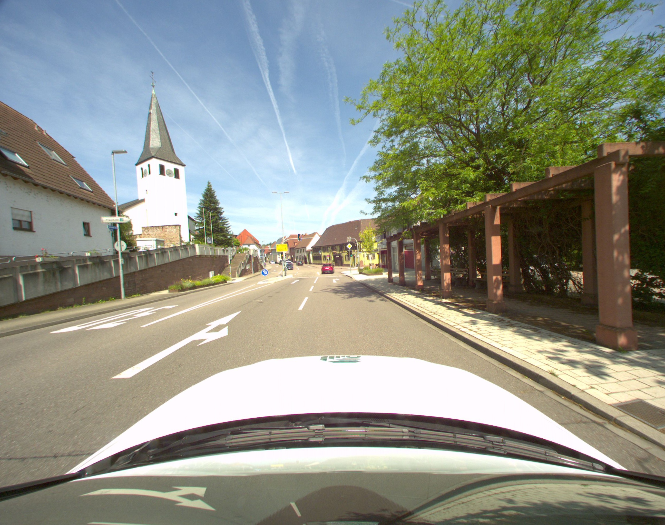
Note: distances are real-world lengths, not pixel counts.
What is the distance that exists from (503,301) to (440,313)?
2.48 m

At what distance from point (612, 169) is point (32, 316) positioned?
16957 millimetres

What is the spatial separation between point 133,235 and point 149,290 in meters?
12.6

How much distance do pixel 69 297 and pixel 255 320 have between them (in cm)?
1057

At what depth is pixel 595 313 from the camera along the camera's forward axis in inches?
221

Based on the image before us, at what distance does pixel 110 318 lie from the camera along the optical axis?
829 centimetres

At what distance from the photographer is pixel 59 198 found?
1618 centimetres

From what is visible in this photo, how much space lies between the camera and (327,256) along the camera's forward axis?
6390 cm

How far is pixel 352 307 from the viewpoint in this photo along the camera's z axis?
8.54 m

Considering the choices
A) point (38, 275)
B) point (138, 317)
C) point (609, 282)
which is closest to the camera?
point (609, 282)

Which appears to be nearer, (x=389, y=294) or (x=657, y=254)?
(x=657, y=254)

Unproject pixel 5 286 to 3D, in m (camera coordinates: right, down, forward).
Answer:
(-11.13, 0.85, 8.35)

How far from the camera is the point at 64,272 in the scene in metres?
10.8

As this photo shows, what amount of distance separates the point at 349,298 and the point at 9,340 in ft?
31.9

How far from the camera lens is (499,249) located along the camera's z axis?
379 inches

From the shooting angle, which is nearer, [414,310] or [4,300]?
[414,310]

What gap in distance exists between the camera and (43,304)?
9850 mm

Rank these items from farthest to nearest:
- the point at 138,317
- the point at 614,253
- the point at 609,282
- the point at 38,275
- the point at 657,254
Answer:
the point at 38,275
the point at 138,317
the point at 609,282
the point at 614,253
the point at 657,254

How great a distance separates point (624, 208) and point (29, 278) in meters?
18.1

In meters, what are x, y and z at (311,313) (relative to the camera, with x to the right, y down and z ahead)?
(-0.77, 1.58, 7.64)

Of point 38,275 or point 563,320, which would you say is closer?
point 563,320

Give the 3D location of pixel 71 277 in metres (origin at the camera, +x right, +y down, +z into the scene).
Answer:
(-11.79, 0.72, 11.05)

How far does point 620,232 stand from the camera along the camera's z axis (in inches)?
225
